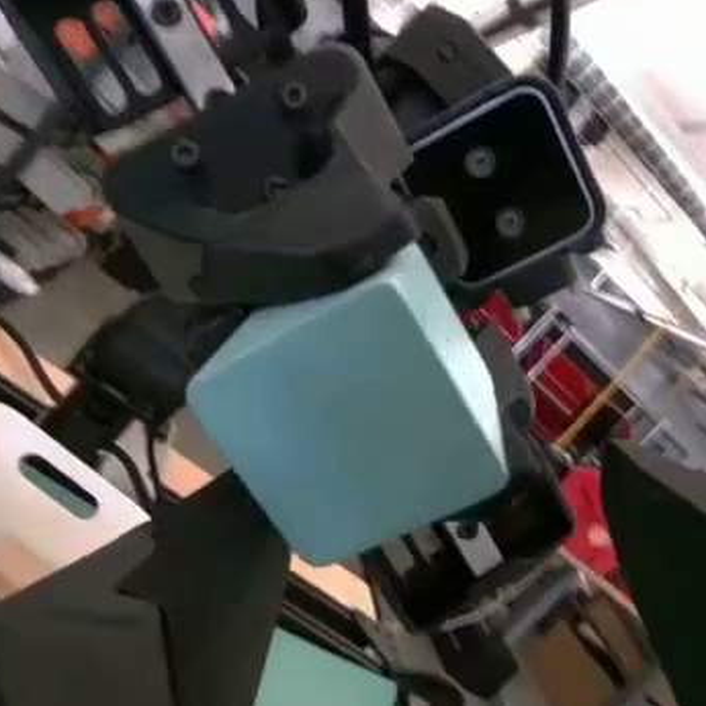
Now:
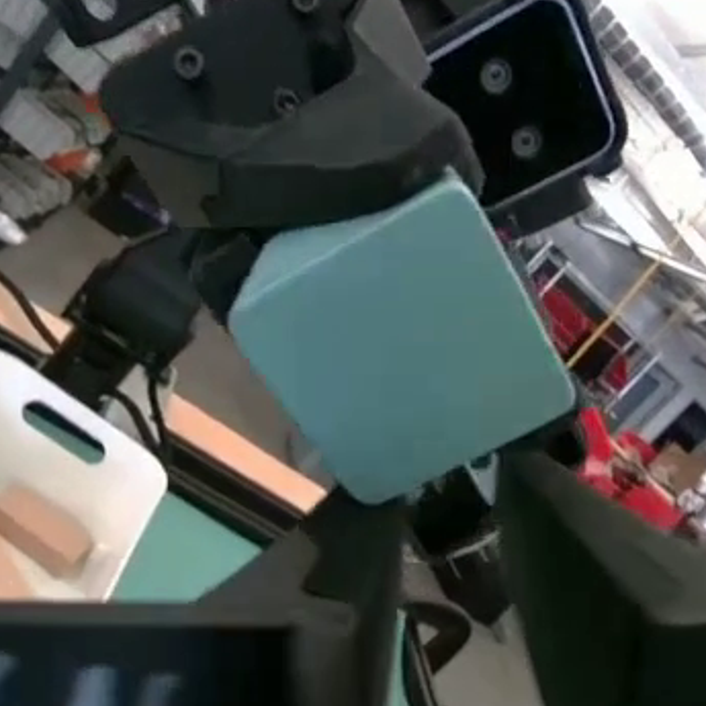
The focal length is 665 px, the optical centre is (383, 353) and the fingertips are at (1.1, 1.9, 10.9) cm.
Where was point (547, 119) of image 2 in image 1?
[529, 202]
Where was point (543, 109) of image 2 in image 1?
[525, 192]
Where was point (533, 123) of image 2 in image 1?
[516, 205]
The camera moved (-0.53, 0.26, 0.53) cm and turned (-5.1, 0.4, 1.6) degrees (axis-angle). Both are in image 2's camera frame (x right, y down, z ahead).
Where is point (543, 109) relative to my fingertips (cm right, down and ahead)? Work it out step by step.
In image 1: (525, 192)
Lens distortion: small
Without the rotation = (525, 192) rotated by (5.1, -0.4, -1.6) degrees = (518, 124)
Disparity in x = 518 − 543 = -25 px
Pixels from centre = 518 − 383 = 135 px
Depth = (focal length × move right − pixels from centre × move ahead) ÷ disparity = (665 × (-0.53) − 135 × 0.53) ÷ (-25) = (-352.45 − 71.55) ÷ (-25) = -424 ÷ (-25) = 17.0 cm
Right of the camera = (x − centre x) × depth ÷ focal length = (543 − 383) × 17.0 ÷ 665 = 4.1 cm
Down from the camera = (y − centre y) × depth ÷ focal length = (109 − 353) × 17.0 ÷ 665 = -6.2 cm
Offset = (right, down, depth) − fingertips = (4.1, -6.2, 17.0) − (1.1, 1.9, 10.9) = (3.0, -8.1, 6.1) cm
If I closed now, would that point be between the fingertips? no
